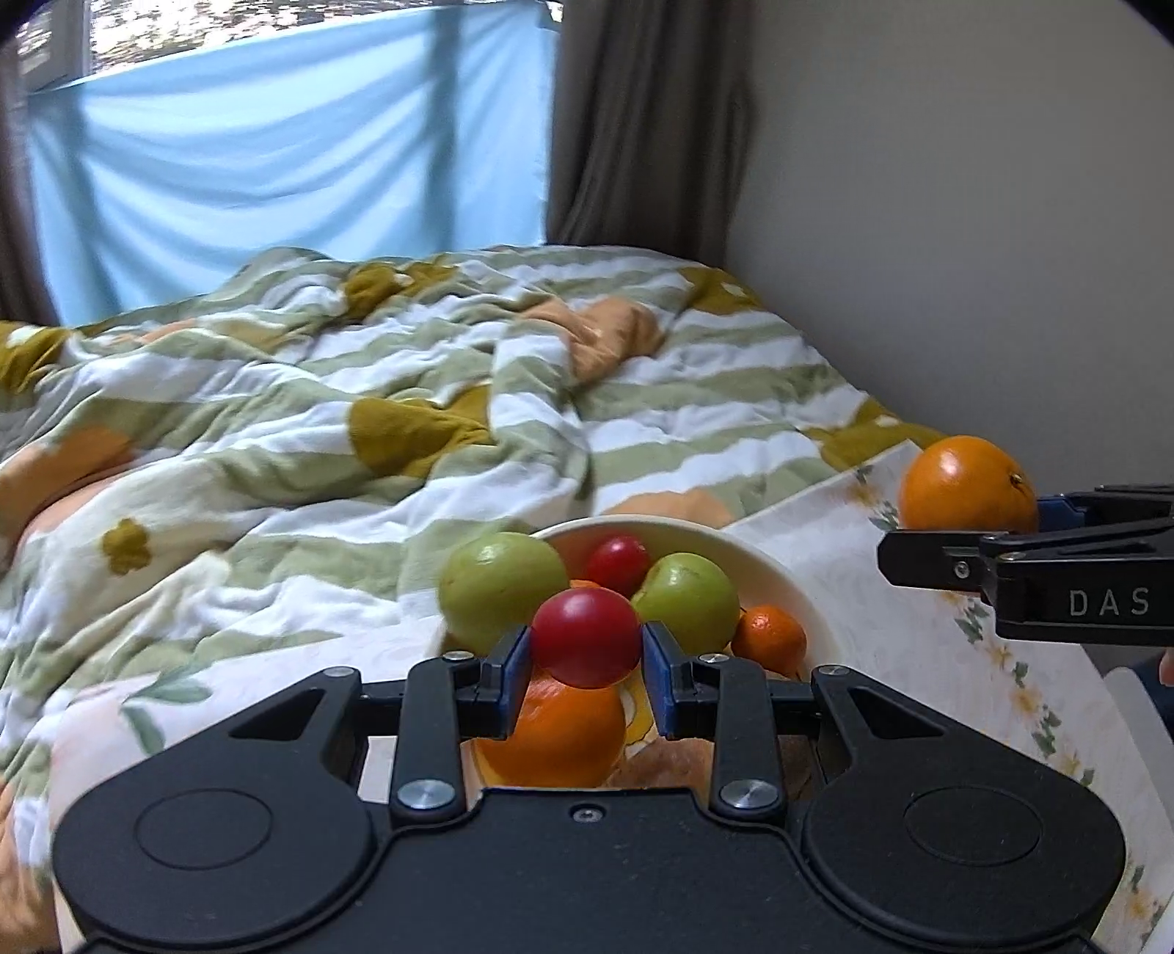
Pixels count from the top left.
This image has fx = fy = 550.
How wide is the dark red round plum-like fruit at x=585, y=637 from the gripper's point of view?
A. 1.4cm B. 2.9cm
B
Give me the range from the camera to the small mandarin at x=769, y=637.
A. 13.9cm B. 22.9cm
B
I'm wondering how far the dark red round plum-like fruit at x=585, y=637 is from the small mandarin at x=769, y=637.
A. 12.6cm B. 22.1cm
A
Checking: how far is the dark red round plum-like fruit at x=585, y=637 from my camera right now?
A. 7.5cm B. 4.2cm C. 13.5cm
C
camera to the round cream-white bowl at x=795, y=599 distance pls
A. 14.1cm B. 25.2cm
B
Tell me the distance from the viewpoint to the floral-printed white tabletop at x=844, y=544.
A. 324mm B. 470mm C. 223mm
A
